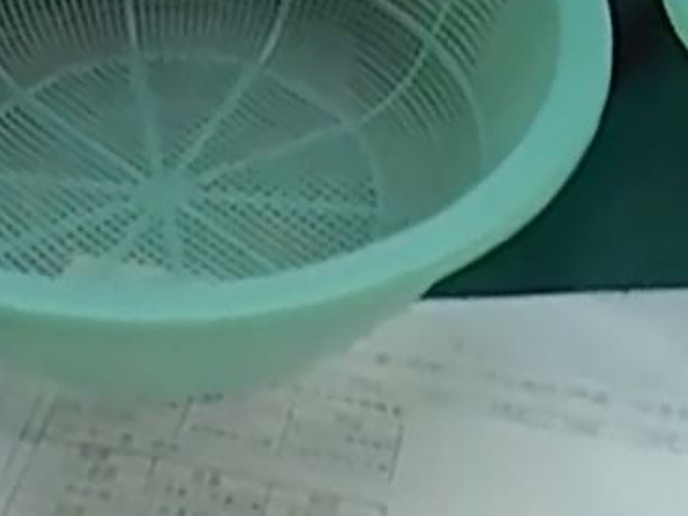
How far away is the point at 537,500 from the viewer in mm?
294

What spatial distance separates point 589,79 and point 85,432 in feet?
0.416

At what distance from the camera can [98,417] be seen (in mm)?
302

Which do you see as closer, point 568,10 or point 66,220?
point 568,10

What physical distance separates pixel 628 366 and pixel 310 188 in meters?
0.090

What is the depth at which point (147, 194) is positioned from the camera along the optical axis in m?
0.351

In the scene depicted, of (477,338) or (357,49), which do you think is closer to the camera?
(477,338)

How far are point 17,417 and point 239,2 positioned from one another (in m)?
0.145

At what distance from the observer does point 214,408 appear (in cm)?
30.6

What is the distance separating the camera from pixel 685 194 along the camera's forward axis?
0.389 meters

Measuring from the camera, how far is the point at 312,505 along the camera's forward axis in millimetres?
290

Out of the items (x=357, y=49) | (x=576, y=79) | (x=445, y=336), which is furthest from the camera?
(x=357, y=49)

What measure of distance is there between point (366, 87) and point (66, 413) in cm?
12.6

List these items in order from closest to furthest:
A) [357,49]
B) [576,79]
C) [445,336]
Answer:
[576,79]
[445,336]
[357,49]

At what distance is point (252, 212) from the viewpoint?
352 mm

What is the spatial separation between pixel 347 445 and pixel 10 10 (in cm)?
15.9

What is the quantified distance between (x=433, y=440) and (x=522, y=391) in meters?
0.024

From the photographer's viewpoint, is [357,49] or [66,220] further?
[357,49]

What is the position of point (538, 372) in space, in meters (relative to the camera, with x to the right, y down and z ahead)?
(0.042, 0.025, 0.319)

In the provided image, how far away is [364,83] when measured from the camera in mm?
377

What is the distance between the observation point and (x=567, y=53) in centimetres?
30.1

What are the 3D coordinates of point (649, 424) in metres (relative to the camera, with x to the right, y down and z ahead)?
(0.064, 0.035, 0.311)

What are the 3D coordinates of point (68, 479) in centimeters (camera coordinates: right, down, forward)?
(-5.6, 4.5, 28.9)
